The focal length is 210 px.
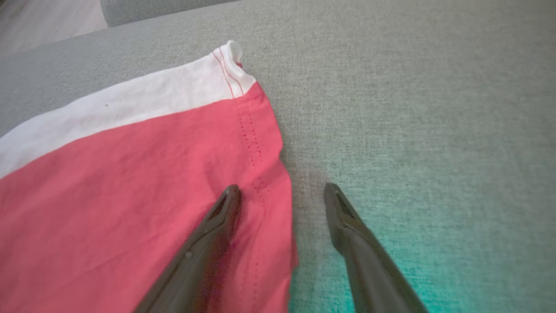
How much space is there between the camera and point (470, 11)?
0.132 meters

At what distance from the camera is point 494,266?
0.246 ft

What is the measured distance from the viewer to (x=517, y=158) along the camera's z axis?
0.088m
